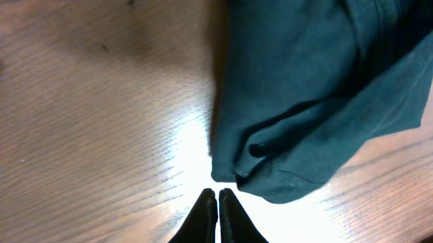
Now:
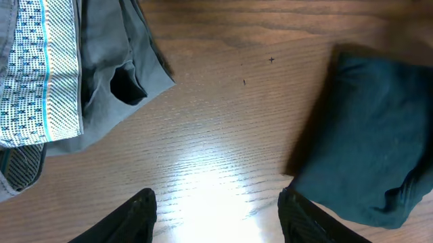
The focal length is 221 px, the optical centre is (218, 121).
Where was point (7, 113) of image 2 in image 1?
out of view
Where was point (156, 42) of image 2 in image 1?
out of view
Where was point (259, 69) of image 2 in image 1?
[118, 21]
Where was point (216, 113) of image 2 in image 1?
[84, 101]
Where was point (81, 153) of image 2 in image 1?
out of view
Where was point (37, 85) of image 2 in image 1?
out of view
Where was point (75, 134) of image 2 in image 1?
out of view
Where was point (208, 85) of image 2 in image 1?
[55, 66]
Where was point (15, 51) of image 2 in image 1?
out of view
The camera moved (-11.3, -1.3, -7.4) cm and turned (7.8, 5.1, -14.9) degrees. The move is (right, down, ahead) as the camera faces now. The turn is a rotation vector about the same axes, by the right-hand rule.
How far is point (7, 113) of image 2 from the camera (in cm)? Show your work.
In image 1: out of view, so can't triangulate
Estimated depth ~ 14.5 cm
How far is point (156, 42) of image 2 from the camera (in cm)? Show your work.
In image 1: out of view, so can't triangulate
Estimated depth ~ 21.7 cm
